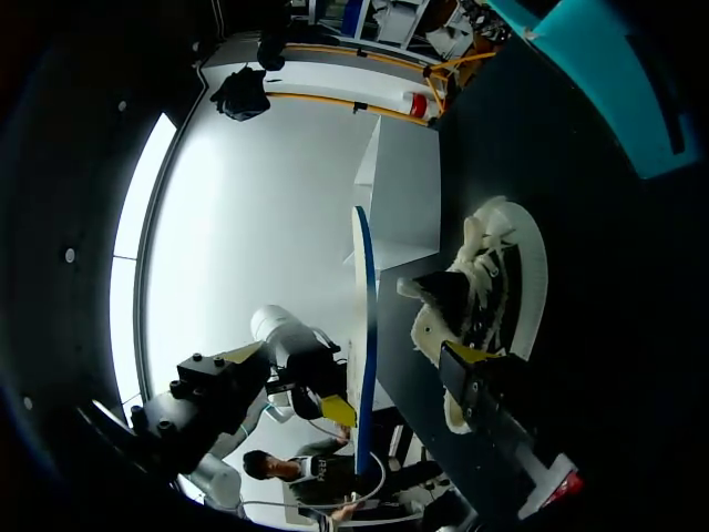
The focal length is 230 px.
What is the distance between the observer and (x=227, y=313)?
4.975ft

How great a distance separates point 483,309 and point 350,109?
2078 mm

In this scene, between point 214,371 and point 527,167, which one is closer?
point 214,371

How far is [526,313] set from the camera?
170mm

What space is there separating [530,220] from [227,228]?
5.863 feet

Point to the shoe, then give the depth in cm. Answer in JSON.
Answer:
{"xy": [493, 283], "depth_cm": 18.4}

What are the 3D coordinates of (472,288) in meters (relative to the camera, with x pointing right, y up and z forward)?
(0.097, -0.021, 0.180)

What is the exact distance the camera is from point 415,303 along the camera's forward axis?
48.8 centimetres

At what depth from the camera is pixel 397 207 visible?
1.349 feet

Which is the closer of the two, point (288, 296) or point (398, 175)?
point (398, 175)

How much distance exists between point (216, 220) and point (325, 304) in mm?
1055

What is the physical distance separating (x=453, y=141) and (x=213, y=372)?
49.3 centimetres

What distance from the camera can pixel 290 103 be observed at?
5.428ft

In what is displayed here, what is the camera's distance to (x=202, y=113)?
1.564 meters

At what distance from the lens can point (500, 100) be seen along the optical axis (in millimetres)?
236

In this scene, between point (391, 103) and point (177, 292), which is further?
point (391, 103)

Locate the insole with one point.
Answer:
[362, 334]

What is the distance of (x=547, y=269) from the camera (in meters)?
0.174

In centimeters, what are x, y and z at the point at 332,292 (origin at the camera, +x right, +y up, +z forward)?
(-17.3, -19.6, 163.1)
